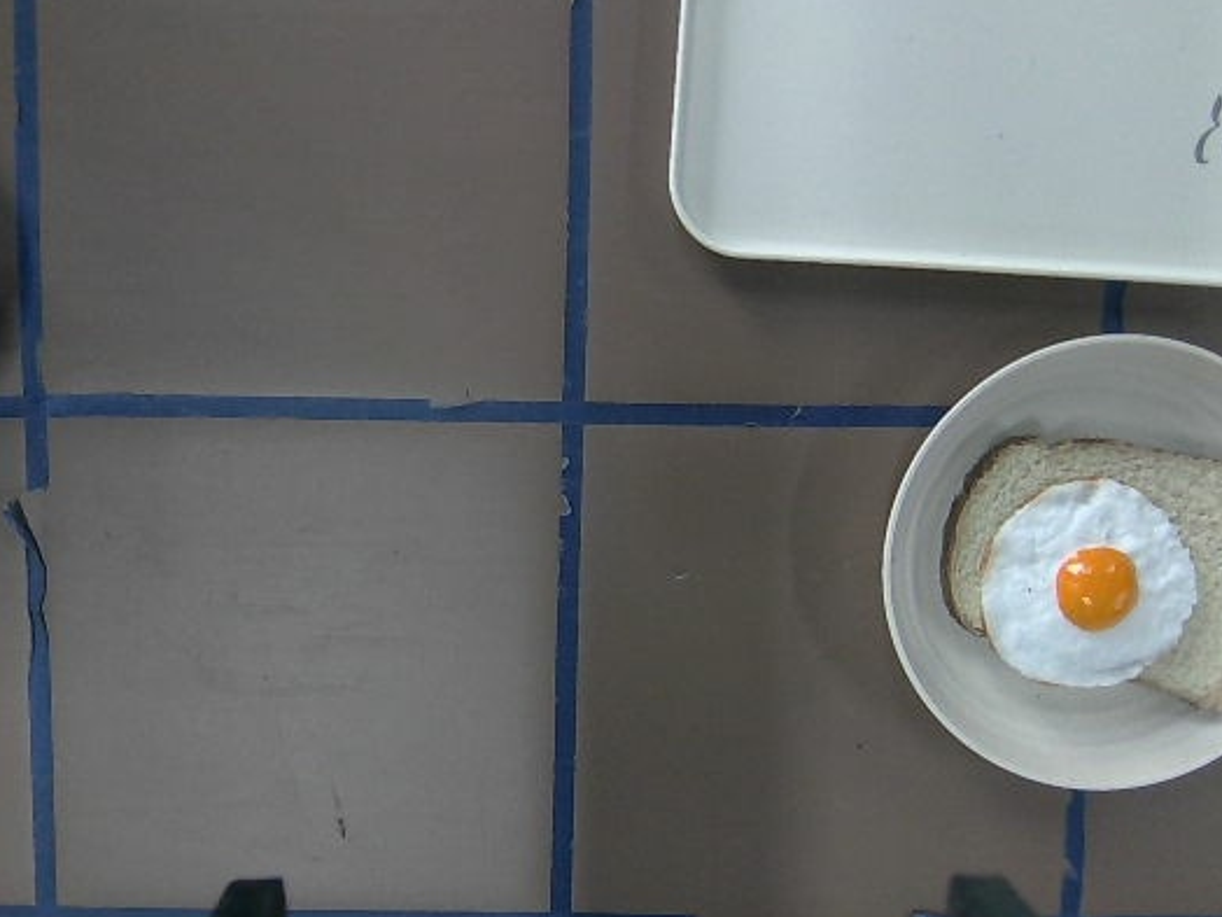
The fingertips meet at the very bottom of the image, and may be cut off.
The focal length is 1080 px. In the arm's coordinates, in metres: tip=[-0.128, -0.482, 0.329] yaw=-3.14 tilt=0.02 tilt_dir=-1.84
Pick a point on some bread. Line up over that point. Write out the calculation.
Bread: at (1213, 500)
Where the gripper would land: (548, 576)
Error right in the image ~ 0.291 m
Error up in the image ~ 0.034 m
Image right, in the arm's axes = (cos(yaw), sin(yaw)) = (cos(-3.14), sin(-3.14)) = (-1.000, -0.002)
Image up, in the arm's axes = (-sin(yaw), cos(yaw)) = (0.002, -1.000)
Move = error right * image right + error up * image up = 0.291 * (-1.000, -0.002) + 0.034 * (0.002, -1.000) = (-0.291, -0.035) m
Goal = tip + move = (-0.128, -0.482) + (-0.291, -0.035) = (-0.419, -0.517) m
Length of the move = sqrt((-0.291)**2 + (-0.035)**2) = 0.293 m
Lined up to begin with (within 0.02 m)? 0.293 >= 0.02, so no
